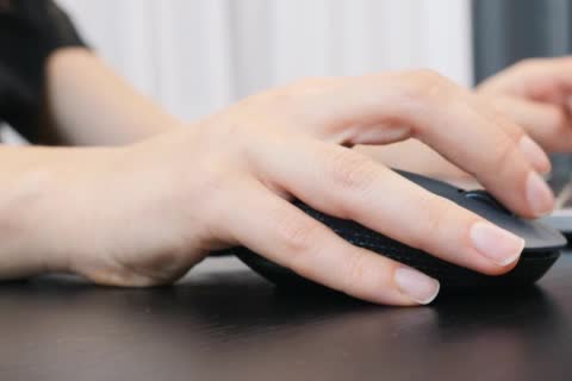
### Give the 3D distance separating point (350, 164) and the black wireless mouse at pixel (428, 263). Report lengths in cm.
That's roughly 3.8 cm.

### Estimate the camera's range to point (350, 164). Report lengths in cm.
Point (350, 164) sits about 37.1 cm away.

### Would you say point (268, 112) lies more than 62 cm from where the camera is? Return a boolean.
False

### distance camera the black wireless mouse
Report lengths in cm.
Approximately 36.4 cm.

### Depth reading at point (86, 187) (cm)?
Its depth is about 41.5 cm.

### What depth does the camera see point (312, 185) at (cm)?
37.1 cm, roughly.

